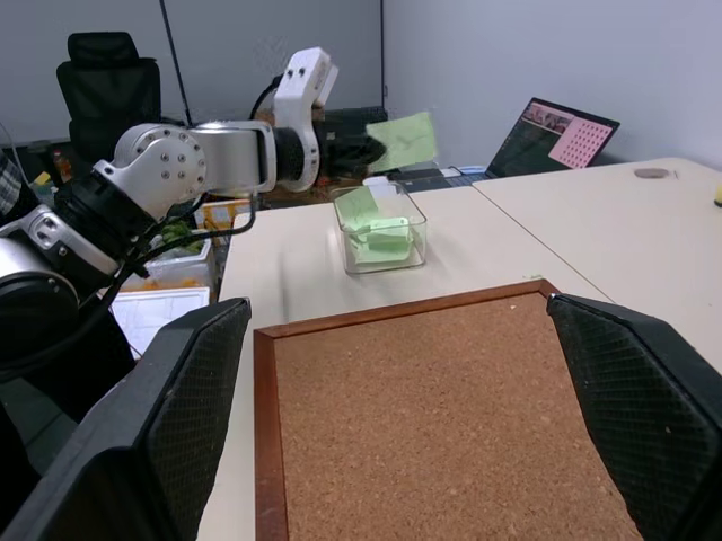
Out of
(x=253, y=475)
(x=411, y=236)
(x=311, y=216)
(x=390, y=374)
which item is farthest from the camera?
(x=311, y=216)

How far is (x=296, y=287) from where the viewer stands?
485 millimetres

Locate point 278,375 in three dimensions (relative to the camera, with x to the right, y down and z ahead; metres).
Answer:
(-0.062, 0.083, 0.352)

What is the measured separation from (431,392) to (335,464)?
0.292ft

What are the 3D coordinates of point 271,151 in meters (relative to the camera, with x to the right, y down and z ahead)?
(-0.068, -0.096, 0.357)

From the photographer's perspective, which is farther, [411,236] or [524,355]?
[411,236]

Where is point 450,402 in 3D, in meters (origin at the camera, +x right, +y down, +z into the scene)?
(0.067, 0.094, 0.316)

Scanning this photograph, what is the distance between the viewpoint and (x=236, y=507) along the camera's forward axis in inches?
10.43

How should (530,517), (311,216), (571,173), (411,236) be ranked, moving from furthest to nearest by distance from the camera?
(571,173), (311,216), (411,236), (530,517)

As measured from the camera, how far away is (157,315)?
1427 millimetres

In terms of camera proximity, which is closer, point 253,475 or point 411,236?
point 253,475

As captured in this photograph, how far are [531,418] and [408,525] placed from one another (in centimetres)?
11.4

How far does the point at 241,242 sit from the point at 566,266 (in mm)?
398

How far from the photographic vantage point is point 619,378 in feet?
0.250

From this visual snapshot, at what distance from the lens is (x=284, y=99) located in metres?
0.366

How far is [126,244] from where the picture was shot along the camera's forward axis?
1.055 feet

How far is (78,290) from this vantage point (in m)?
0.305

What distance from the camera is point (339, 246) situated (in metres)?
0.561

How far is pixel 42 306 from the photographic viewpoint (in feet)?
0.897

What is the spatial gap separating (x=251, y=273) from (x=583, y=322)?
463mm

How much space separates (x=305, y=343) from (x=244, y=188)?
0.140 metres

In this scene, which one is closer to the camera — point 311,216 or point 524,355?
point 524,355

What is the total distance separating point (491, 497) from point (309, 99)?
31.3 centimetres
